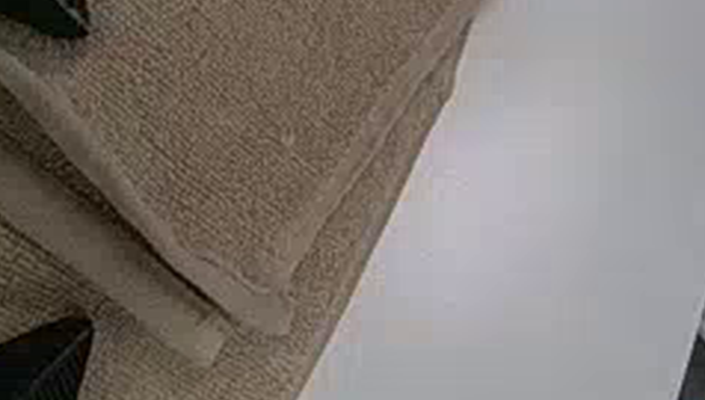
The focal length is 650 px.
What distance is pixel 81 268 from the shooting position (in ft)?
0.588

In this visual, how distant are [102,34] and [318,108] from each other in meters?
0.076

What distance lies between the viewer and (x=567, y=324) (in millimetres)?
310

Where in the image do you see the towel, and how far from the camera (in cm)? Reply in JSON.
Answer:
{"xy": [276, 13], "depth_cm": 22.0}

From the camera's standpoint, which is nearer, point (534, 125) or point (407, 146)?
point (407, 146)

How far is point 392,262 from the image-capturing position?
0.826 feet

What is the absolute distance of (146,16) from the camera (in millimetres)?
194

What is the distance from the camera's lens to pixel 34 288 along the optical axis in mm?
175

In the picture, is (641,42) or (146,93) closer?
(146,93)

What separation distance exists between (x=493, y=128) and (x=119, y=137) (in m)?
0.166

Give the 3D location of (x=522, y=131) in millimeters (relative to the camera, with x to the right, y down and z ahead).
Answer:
(79, -32, 300)

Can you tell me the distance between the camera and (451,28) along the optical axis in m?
0.260

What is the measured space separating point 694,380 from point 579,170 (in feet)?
6.168

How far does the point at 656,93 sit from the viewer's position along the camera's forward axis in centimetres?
36.6

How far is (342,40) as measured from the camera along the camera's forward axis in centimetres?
23.3

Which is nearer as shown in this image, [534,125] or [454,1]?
[454,1]

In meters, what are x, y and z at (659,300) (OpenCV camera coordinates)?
(0.167, 0.055, 0.355)
